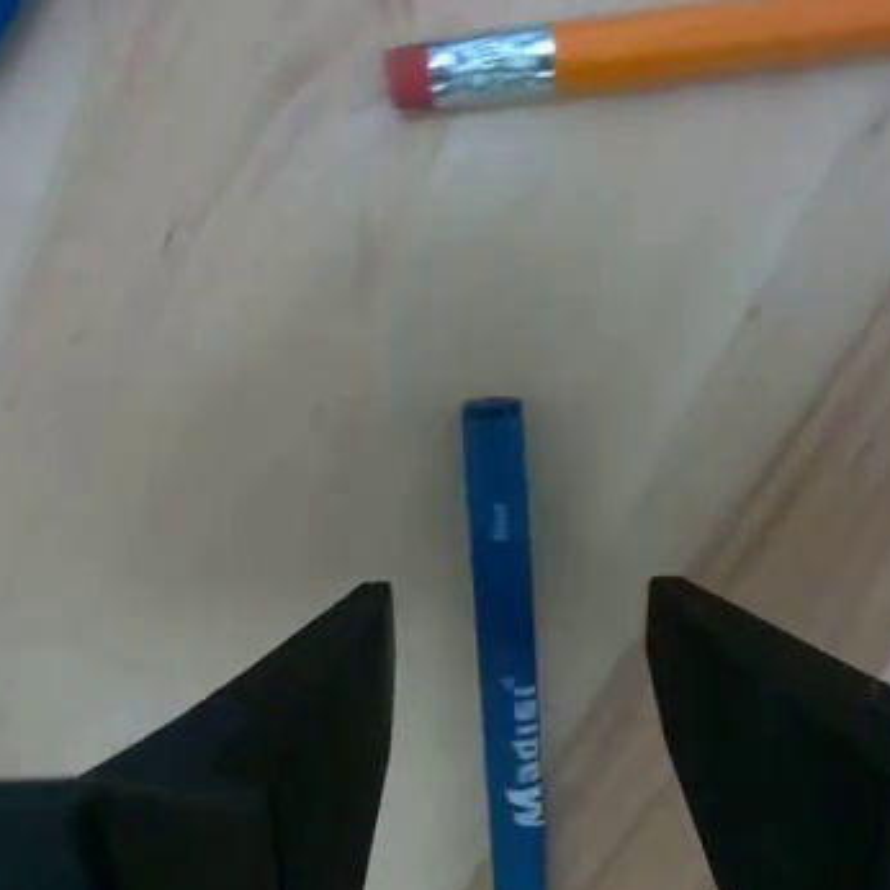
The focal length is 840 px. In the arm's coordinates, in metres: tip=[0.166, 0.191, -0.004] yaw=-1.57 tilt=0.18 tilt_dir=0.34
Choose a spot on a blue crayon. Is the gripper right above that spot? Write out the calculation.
Blue crayon: at (495, 641)
Where the gripper would land: (517, 608)
Error right in the picture ≈ -0.003 m
Error up in the picture ≈ -0.004 m
Picture right, in the arm's axes = (cos(yaw), sin(yaw)) = (cos(-1.57), sin(-1.57)) = (0.001, -1.000)
Picture up, in the arm's axes = (-sin(yaw), cos(yaw)) = (1.000, 0.001)
Move = error right × picture right + error up × picture up = -0.003 × (0.001, -1.000) + (-0.004) × (1.000, 0.001) = (-0.004, 0.003) m
Goal = tip + move = (0.166, 0.191) + (-0.004, 0.003) = (0.162, 0.194) m
Length of the move = √((-0.004)² + 0.003²) = 0.005 m
Lined up (within 0.02 m)? 0.005 < 0.02, so yes
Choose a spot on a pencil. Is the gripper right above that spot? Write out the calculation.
Pencil: at (770, 39)
Where the gripper would land: (517, 608)
Error right in the picture ≈ 0.029 m
Error up in the picture ≈ 0.071 m
Picture right, in the arm's axes = (cos(yaw), sin(yaw)) = (cos(-1.57), sin(-1.57)) = (0.001, -1.000)
Picture up, in the arm's axes = (-sin(yaw), cos(yaw)) = (1.000, 0.001)
Move = error right × picture right + error up × picture up = 0.029 × (0.001, -1.000) + 0.071 × (1.000, 0.001) = (0.071, -0.029) m
Goal = tip + move = (0.166, 0.191) + (0.071, -0.029) = (0.237, 0.162) m
Length of the move = √(0.071² + (-0.029)²) = 0.077 m
Lined up (within 0.02 m)? 0.077 ≥ 0.02, so no
